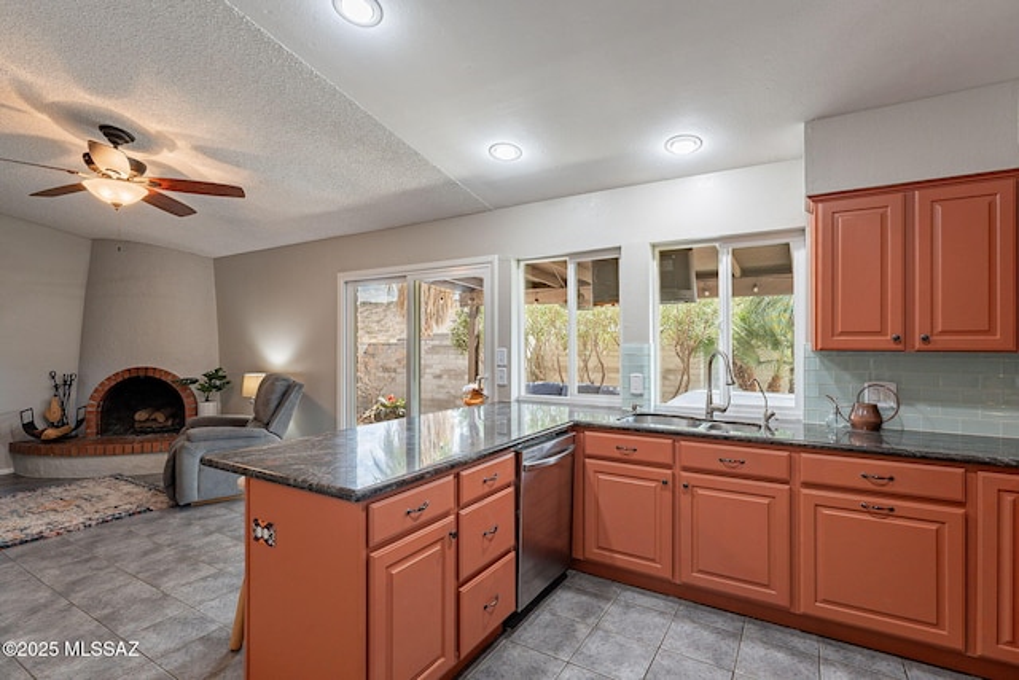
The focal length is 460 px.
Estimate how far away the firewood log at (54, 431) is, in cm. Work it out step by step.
Edges: (40, 435), (72, 431)
Actual span ~ 32.8 cm
Span in pixels = sqrt((72 - 40)**2 + (435 - 431)**2) = 32 px
Depth = focal length * actual span / span in pixels = 460 * 32.8 / 32 = 471.5 cm
